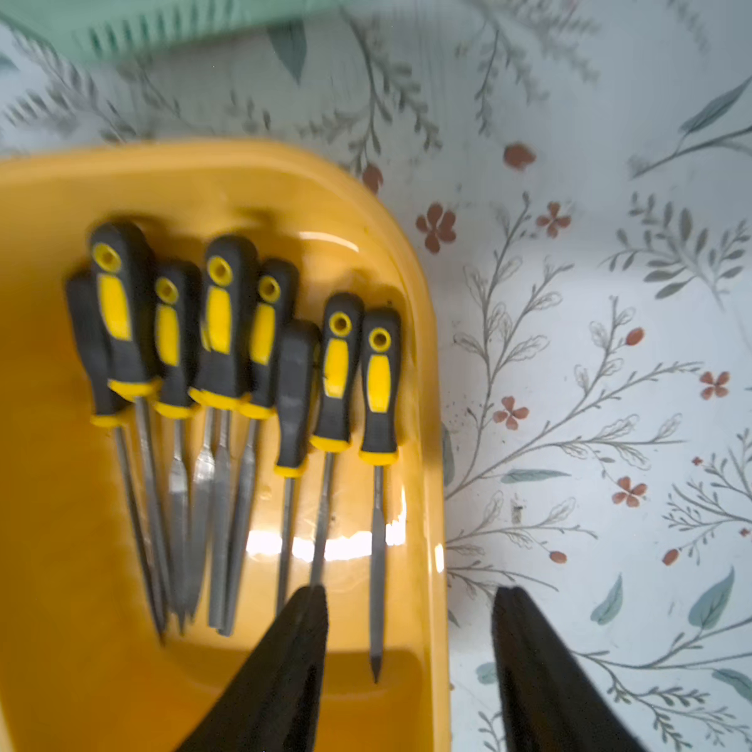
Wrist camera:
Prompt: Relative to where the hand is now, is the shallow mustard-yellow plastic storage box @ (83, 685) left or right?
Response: Left

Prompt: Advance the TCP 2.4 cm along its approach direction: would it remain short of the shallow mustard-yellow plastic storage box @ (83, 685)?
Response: Yes

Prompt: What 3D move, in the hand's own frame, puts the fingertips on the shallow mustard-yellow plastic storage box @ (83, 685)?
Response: Left by 14.6 cm / down by 11.1 cm / forward by 4.4 cm

